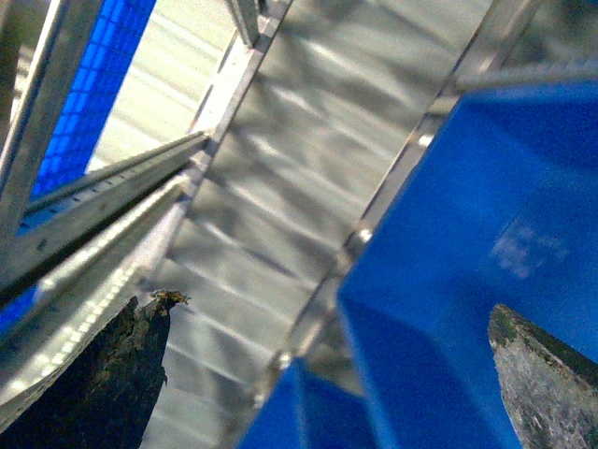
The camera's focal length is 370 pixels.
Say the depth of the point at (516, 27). 29.0 in.
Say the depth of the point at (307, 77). 34.5 in.
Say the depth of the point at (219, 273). 40.4 in.
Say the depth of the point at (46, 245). 13.4 in.
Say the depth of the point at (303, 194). 37.5 in.
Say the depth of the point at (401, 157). 35.5 in.
